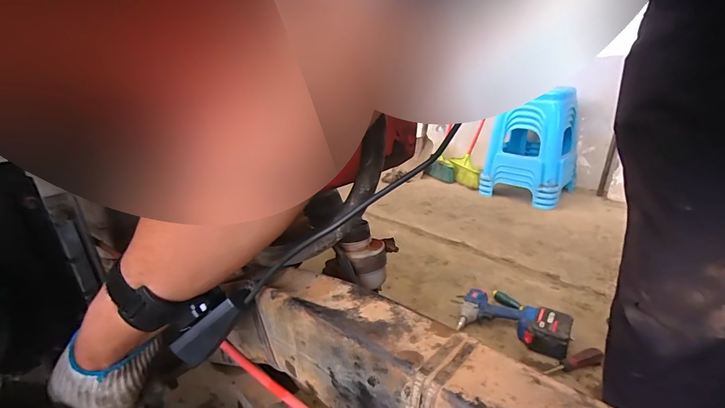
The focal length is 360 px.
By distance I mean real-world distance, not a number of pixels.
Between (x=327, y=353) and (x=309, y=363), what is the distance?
0.037 meters

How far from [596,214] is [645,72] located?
1772 millimetres

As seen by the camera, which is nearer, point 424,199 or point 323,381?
point 323,381

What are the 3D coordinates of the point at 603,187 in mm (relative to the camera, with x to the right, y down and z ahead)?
(1457, -102, 2158)

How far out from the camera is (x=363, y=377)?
0.239m

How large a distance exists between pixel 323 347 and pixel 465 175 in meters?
2.309

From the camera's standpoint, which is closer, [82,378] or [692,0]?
[82,378]

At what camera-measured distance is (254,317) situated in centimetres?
33.8

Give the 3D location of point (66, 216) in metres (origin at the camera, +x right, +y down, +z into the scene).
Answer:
(-0.447, 0.018, 0.539)

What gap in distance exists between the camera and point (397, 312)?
0.257 metres

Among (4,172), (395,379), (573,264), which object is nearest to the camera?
(395,379)

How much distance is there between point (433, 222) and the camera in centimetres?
181.4

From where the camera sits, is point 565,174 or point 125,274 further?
point 565,174

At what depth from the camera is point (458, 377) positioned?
200mm

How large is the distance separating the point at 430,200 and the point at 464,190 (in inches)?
13.97

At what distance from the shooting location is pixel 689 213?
0.383 metres

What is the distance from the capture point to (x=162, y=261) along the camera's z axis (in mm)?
256

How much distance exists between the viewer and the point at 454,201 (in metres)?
2.116

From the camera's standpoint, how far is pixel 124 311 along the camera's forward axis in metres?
0.273

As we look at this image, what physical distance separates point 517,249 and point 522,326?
23.17 inches

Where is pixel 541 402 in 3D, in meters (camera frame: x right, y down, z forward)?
(0.092, 0.102, 0.184)

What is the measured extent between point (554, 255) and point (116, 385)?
156.4cm

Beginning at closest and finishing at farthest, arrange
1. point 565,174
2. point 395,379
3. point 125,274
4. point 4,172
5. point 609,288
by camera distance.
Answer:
point 395,379 → point 125,274 → point 4,172 → point 609,288 → point 565,174
